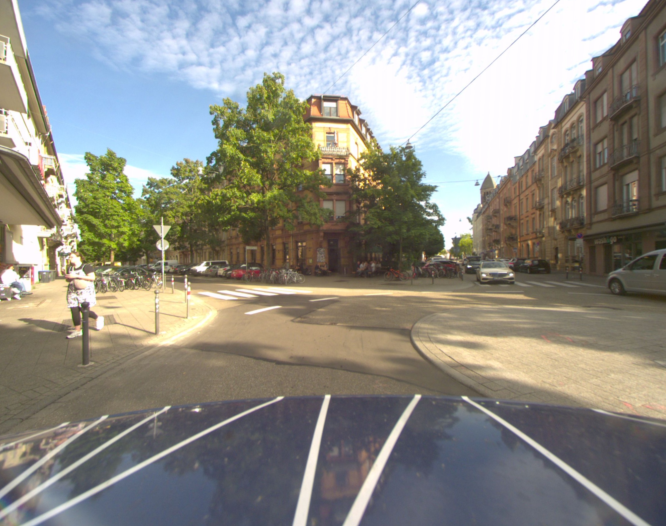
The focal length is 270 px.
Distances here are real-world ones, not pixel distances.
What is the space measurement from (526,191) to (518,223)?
19.0 feet

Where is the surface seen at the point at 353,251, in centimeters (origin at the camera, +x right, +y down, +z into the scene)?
(200, -119, 2750)

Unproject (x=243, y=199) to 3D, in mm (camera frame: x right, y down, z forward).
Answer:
(-7302, -5094, 21380)

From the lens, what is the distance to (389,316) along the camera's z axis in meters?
7.54

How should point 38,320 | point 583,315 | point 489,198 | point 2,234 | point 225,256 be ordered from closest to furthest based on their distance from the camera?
point 583,315
point 38,320
point 2,234
point 225,256
point 489,198

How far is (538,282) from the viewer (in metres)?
17.5

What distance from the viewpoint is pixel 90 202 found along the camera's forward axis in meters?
23.1

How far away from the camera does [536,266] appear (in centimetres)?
2595

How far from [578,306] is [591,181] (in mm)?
21087

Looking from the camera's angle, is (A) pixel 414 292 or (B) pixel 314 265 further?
(B) pixel 314 265

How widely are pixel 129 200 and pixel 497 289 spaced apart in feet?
103

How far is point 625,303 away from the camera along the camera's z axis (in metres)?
9.09

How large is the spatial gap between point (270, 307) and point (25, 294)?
38.9 feet

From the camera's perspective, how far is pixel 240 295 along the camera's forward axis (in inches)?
531

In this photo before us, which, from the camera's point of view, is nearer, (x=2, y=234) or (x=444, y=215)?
(x=2, y=234)

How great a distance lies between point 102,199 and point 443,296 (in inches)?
1139

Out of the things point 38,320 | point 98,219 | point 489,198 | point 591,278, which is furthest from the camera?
point 489,198

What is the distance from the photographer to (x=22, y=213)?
9.56m

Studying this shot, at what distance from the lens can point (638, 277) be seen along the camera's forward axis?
32.0 feet

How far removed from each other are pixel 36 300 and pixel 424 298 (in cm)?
1700

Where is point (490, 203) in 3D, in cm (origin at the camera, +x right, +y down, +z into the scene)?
(4129, -1578, 7127)

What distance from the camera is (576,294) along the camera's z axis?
11420mm

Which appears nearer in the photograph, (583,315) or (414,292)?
(583,315)
